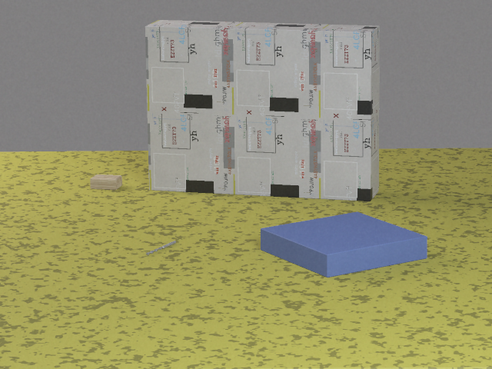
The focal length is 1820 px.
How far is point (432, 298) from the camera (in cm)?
177.3
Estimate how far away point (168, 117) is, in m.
2.196
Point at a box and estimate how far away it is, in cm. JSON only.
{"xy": [264, 108], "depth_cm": 216.3}
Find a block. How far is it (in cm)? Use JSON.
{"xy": [106, 182], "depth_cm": 222.7}
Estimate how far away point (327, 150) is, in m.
2.154
